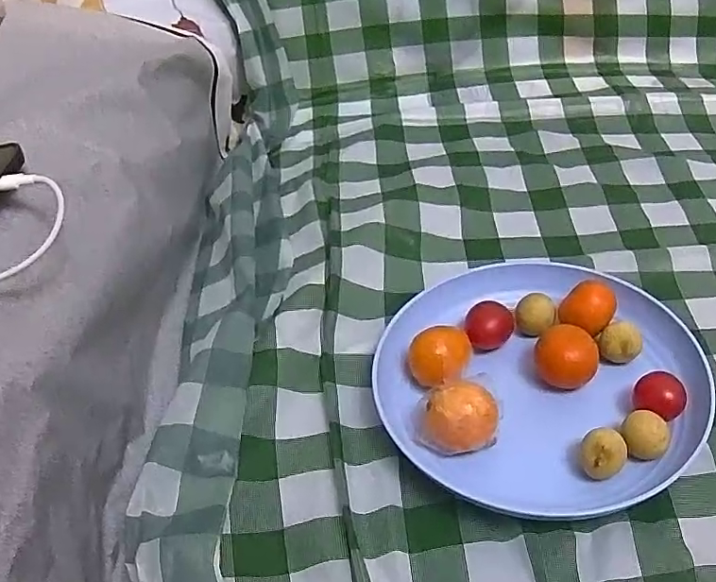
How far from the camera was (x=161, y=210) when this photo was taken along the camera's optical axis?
1.531 feet

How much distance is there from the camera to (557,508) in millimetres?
320

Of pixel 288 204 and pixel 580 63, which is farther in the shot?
pixel 580 63

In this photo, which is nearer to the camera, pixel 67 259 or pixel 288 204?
pixel 67 259

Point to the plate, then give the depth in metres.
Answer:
(502,488), 0.349 metres

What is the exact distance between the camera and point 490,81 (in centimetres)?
70.7

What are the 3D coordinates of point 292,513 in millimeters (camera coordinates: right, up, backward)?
(-35, -115, -354)

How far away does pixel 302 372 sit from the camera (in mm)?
419

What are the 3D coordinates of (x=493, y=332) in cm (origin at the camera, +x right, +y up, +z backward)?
(8.1, -2.4, -42.0)

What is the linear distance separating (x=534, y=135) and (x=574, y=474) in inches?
14.38

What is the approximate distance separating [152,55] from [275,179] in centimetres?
15.3

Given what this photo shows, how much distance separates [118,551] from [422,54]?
0.57 meters

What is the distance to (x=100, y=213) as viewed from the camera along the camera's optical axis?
1.303 feet

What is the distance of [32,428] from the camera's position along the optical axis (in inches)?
11.45

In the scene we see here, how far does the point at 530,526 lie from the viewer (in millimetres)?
330

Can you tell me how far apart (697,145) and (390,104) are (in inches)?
11.82

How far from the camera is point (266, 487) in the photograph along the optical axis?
36.7cm

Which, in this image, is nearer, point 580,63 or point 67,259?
point 67,259
